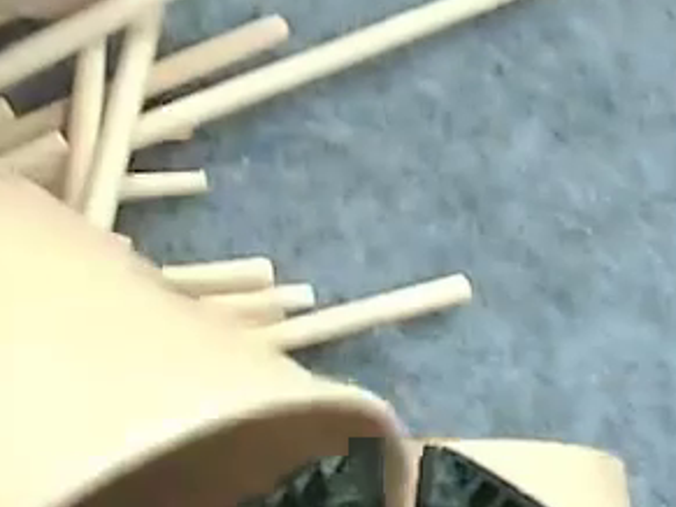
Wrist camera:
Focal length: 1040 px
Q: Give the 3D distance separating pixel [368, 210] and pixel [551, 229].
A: ~0.04 m
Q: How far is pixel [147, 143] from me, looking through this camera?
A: It's about 0.20 m away.
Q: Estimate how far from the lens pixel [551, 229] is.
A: Around 0.21 m.
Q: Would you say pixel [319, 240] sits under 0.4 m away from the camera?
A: Yes
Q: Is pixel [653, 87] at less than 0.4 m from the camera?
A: Yes
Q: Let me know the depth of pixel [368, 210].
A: About 0.21 m.
